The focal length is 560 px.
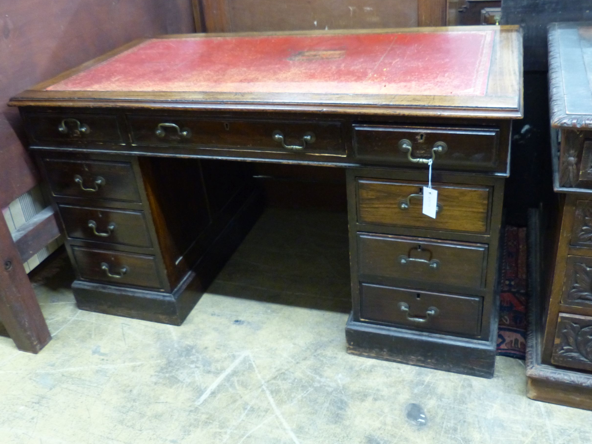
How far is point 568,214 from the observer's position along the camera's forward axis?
115cm

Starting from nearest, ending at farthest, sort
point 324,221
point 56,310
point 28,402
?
point 28,402 → point 56,310 → point 324,221

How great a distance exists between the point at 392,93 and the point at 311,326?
80 centimetres

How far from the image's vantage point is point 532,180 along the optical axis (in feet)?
6.23

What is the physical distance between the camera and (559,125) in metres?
1.03

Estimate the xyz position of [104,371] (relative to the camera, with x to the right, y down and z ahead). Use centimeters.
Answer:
(-55, 43, 161)

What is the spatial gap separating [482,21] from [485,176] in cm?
168

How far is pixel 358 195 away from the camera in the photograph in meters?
1.34

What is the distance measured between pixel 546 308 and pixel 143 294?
1160mm

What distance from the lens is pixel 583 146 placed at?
3.46 feet

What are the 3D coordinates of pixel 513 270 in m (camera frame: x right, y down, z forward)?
(0.71, 0.16, 1.82)

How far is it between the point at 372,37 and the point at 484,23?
3.89 feet

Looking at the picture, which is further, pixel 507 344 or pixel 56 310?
pixel 56 310

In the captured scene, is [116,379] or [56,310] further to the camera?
[56,310]

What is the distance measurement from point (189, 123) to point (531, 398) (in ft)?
3.60

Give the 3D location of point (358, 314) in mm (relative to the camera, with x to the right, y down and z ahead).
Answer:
(173, 256, 1551)

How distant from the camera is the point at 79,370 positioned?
162cm

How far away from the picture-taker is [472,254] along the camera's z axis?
1330mm

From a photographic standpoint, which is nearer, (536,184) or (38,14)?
(38,14)

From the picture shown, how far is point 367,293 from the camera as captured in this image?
150cm

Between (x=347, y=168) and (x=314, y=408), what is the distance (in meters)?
0.62

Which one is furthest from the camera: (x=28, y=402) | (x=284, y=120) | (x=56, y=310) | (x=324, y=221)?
(x=324, y=221)

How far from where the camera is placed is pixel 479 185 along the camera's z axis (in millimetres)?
1230
